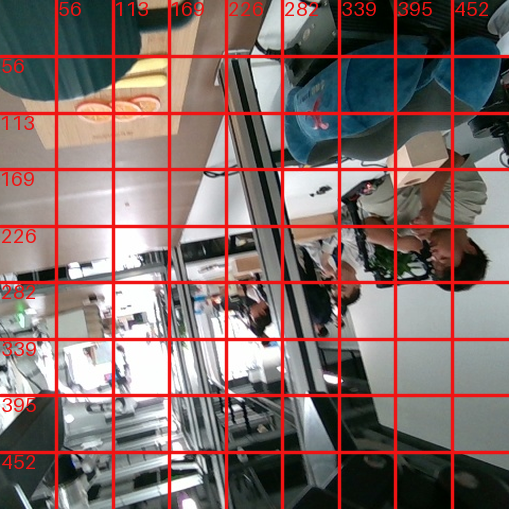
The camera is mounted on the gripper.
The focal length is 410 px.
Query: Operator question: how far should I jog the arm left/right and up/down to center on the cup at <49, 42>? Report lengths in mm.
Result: 55 to the left / 149 up
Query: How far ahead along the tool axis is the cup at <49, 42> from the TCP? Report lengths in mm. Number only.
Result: 14
